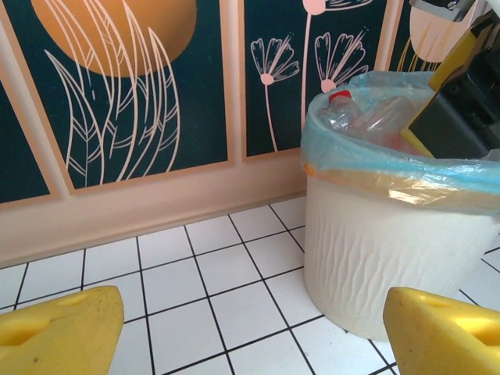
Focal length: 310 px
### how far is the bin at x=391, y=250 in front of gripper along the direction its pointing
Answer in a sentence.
In the pointing direction, the distance still to close between the jaws and the bin at x=391, y=250 is 21.5cm.

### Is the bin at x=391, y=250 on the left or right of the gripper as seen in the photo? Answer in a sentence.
In the photo, the bin at x=391, y=250 is found to the right of the gripper.

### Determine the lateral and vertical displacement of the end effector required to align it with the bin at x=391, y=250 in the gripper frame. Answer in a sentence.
To line the gripper up with the bin at x=391, y=250 in its own frame, it should move 16.0cm right and 14.6cm down.

